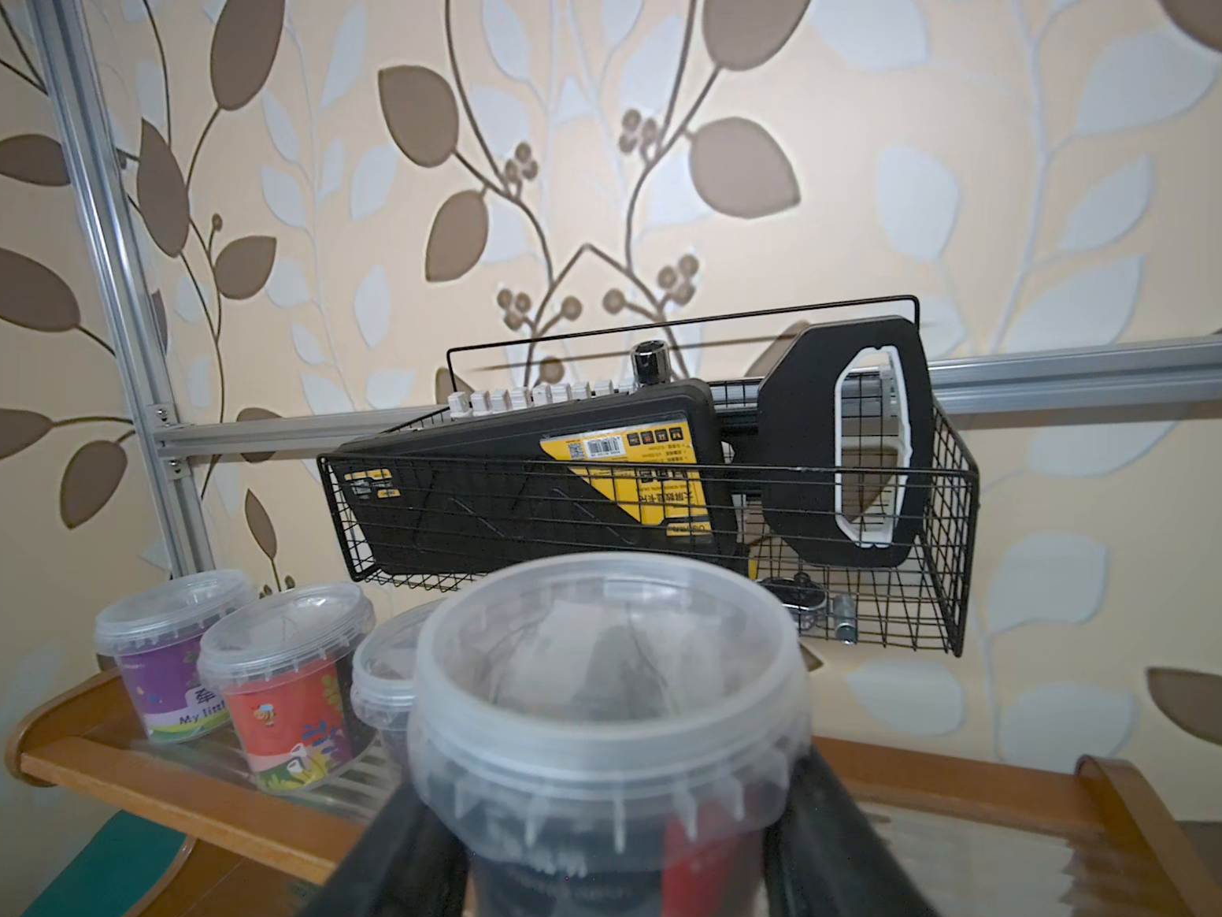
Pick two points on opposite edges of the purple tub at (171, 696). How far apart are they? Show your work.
Actual size: about 8.3 cm
Opposite edges: (161, 585), (219, 726)
Size in pixels = sqrt((219 - 161)^2 + (726 - 585)^2) = 152 px
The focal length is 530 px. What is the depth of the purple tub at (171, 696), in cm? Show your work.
Distance = focal length * actual size / size in pixels = 530 * 8.3 / 152 = 28.9 cm
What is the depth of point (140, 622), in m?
0.270
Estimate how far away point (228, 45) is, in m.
0.519
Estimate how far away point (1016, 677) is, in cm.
37.2
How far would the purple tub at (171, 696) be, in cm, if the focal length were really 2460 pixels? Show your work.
Distance = focal length * actual size / size in pixels = 2460 * 8.3 / 152 = 134.3 cm
